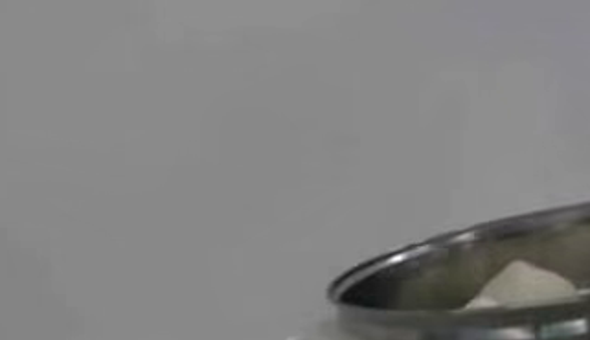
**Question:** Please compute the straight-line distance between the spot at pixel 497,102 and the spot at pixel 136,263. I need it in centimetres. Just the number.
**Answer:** 45.4

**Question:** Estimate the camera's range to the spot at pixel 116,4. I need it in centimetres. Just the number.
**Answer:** 68.4

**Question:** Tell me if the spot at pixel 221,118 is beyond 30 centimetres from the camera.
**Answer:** Yes.

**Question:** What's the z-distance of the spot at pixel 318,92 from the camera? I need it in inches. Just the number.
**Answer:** 27.7

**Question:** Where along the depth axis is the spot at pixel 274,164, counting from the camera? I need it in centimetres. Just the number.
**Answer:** 69.7

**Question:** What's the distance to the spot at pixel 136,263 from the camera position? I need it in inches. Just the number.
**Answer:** 26.7

